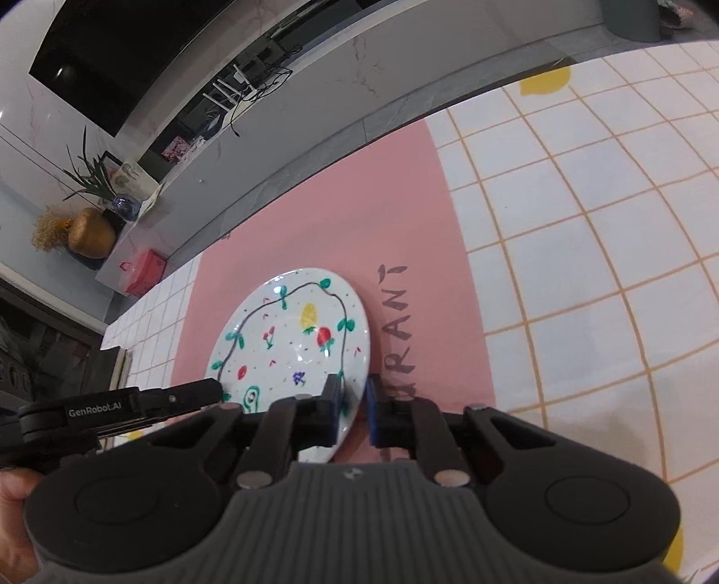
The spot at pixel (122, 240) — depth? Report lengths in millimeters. about 1559 millimeters
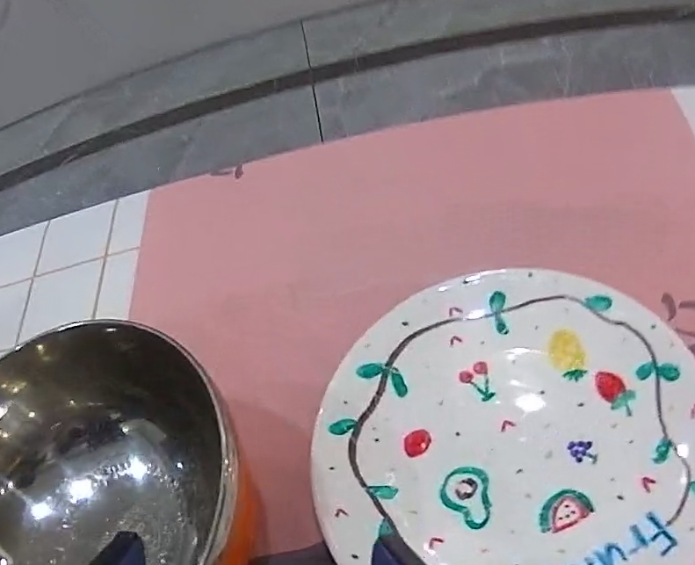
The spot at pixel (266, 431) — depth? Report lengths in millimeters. about 248 millimeters
